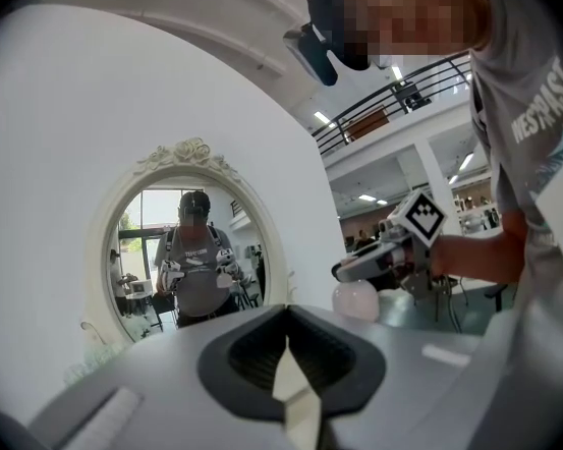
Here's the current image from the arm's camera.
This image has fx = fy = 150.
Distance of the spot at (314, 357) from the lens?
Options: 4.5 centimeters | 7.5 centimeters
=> 7.5 centimeters
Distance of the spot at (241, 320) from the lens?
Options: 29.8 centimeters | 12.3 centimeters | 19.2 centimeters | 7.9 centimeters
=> 7.9 centimeters
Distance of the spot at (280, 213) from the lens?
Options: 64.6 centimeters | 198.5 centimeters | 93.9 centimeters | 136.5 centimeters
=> 64.6 centimeters
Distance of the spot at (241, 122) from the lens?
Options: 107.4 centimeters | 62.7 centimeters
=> 62.7 centimeters
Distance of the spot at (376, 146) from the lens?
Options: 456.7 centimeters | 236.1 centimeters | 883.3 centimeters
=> 236.1 centimeters
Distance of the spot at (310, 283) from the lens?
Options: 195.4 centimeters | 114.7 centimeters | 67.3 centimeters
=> 67.3 centimeters
